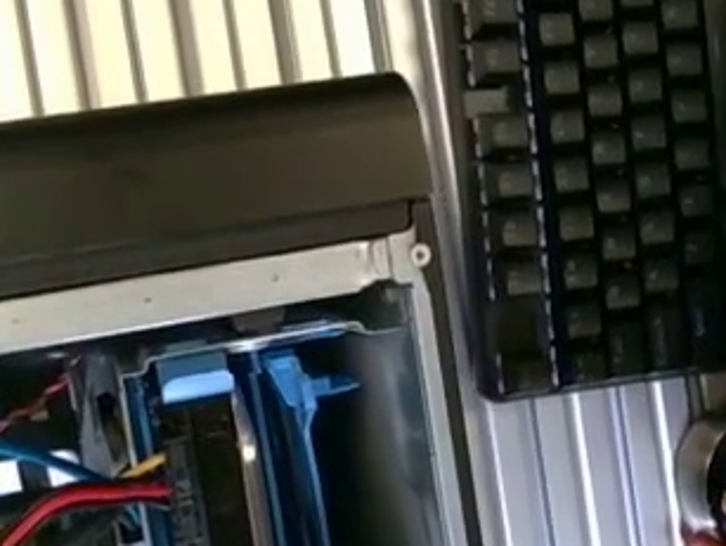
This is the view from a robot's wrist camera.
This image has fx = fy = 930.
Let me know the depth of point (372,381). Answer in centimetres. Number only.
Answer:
25.7
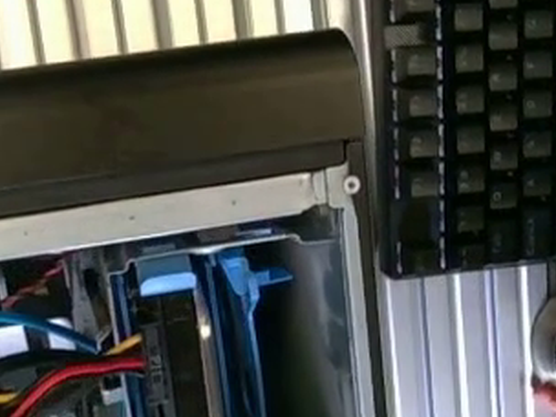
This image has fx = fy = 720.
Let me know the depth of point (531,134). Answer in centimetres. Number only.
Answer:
37.7
